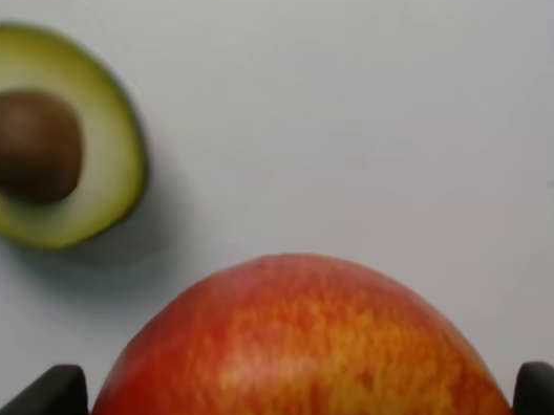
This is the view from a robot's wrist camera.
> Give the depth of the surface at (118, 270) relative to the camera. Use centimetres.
22.8 centimetres
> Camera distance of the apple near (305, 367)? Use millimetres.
93 millimetres
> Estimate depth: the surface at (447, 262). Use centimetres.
22.6 centimetres
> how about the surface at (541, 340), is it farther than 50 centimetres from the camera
No
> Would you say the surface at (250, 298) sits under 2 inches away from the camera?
No
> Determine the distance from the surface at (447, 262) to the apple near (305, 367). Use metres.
0.145 metres
